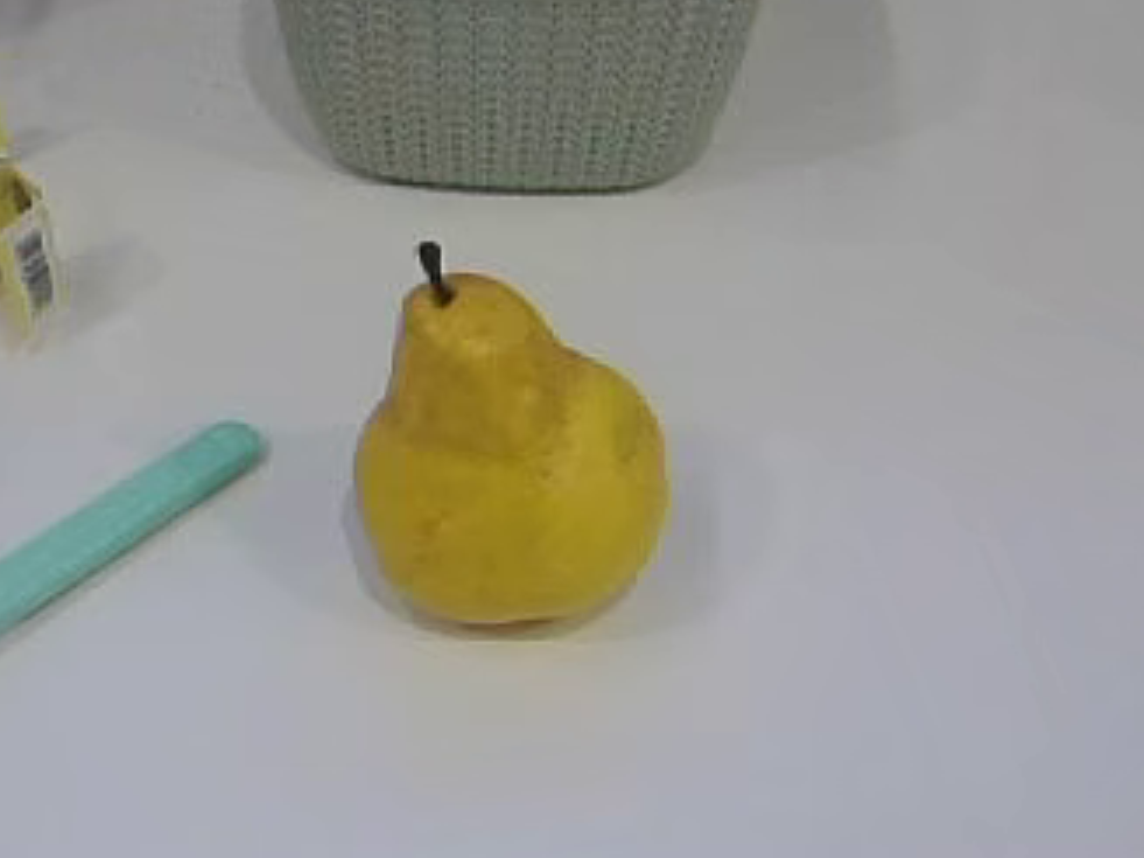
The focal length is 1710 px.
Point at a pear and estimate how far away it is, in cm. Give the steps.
Location: (509, 450)
Opposite edges: (376, 412), (666, 503)
Apparent span = √((666 - 376)² + (503 - 412)²) = 304 px
Real span ≈ 7.0 cm
Distance from the camera = focal length · real span / apparent span = 1710 · 7.0 / 304 = 39.4 cm
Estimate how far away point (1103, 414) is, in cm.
46.9
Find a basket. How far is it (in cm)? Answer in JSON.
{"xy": [519, 12], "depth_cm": 47.1}
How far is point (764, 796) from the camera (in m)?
0.392
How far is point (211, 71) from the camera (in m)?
0.572
